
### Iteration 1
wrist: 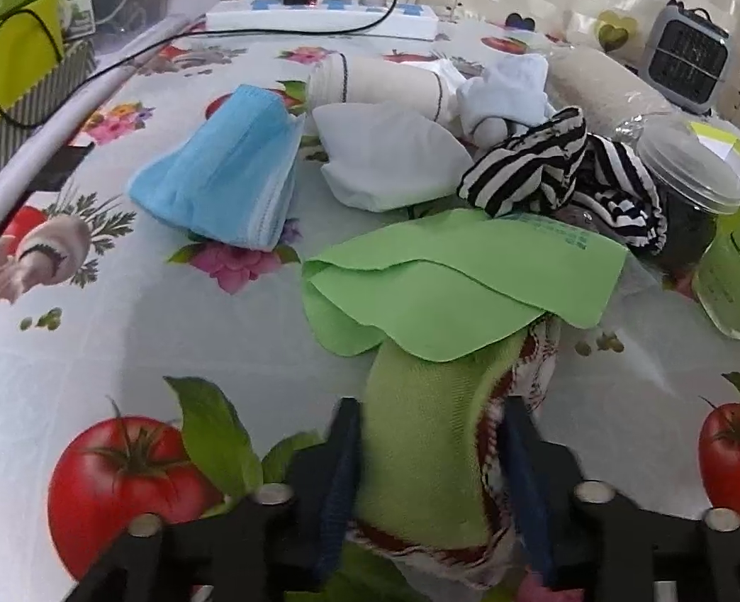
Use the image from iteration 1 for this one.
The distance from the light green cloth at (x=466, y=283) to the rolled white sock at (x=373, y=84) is 142 mm.

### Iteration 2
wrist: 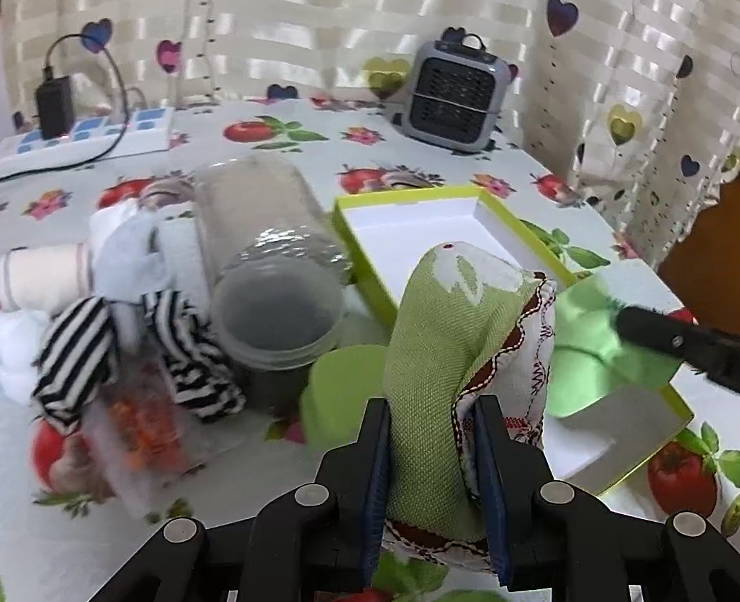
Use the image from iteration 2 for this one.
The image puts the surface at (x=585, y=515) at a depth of 65 mm.
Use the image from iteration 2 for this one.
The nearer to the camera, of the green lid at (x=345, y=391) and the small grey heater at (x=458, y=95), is the green lid.
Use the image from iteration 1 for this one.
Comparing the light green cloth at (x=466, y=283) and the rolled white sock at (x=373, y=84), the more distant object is the rolled white sock.
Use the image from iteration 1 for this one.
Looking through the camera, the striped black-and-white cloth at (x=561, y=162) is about 154 mm away.
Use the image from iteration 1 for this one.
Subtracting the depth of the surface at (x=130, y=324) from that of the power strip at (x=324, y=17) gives 236 mm.
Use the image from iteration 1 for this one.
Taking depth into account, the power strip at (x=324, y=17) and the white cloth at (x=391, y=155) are 318 mm apart.
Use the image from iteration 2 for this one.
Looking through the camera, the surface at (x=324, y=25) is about 503 mm away.
